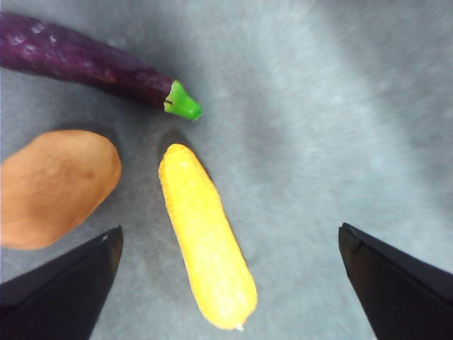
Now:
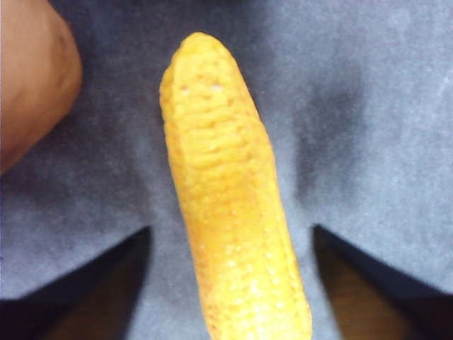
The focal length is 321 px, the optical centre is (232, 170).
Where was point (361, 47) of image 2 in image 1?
[260, 139]
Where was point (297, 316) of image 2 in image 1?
[242, 277]
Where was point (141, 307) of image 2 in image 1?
[156, 304]
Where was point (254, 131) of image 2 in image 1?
[206, 182]
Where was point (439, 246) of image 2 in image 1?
[335, 243]
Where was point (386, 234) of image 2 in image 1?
[300, 239]
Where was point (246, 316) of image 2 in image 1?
[213, 275]
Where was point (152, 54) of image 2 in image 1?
[153, 156]
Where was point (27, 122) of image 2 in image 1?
[101, 189]
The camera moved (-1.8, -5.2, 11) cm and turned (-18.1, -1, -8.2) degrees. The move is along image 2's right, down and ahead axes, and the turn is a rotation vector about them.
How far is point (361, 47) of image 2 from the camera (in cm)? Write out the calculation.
In image 1: (260, 139)
Lens distortion: small
Without the rotation = (260, 139) rotated by (18.1, 1, 8.2) degrees = (280, 35)
Shift in x = 280 - 361 = -81 px
Pixels from centre = 280 - 232 = 48 px
Depth = (focal length * move right - pixels from centre * move ahead) / shift = (321 * (-1.8) - 48 * 11) / (-81) = (-577.8 - 528) / (-81) = -1105.8 / (-81) = 13.7 cm
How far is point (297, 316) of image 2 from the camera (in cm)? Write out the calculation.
In image 1: (242, 277)
Lens distortion: small
Without the rotation = (242, 277) rotated by (18.1, 1, 8.2) degrees = (239, 173)
Shift in y = 173 - 316 = -143 px
Pixels from centre = 173 - 170 = 3 px
Depth = (focal length * move down - pixels from centre * move ahead) / shift = (321 * (-5.2) - 3 * 11) / (-143) = (-1669.2 - 33) / (-143) = -1702.2 / (-143) = 11.9 cm
